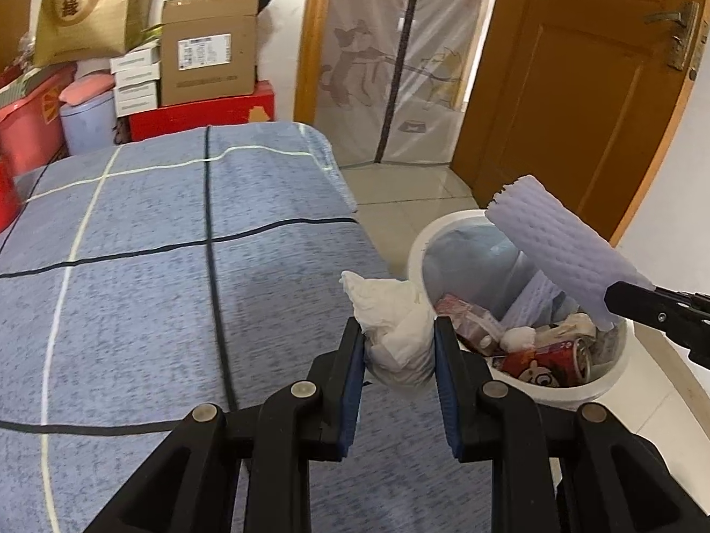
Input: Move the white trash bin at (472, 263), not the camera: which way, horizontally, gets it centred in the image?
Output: left
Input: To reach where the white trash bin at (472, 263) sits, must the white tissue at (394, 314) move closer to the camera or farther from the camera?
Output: farther
